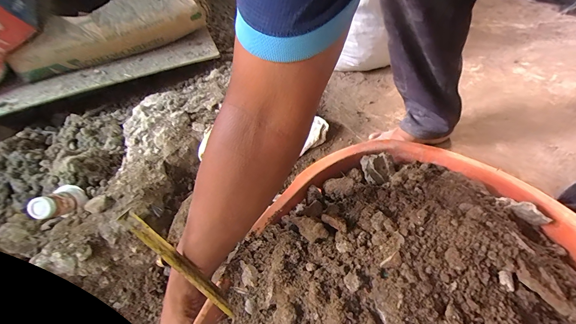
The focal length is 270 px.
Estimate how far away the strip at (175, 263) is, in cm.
31.2
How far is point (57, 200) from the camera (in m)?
0.510
